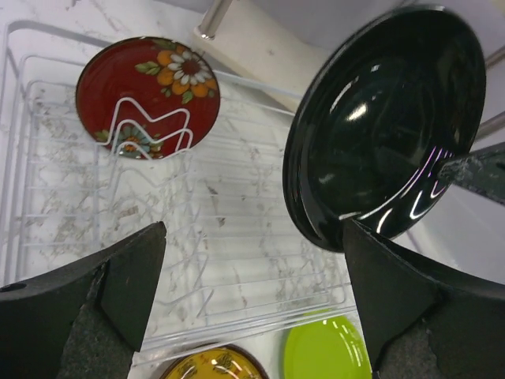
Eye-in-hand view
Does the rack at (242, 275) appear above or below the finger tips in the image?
below
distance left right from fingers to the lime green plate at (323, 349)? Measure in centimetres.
right 9.4 centimetres
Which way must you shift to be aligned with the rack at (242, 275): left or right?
left
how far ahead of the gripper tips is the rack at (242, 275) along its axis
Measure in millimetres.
95 millimetres
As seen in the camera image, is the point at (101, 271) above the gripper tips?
no
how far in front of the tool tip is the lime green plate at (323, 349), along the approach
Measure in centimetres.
2.0 centimetres
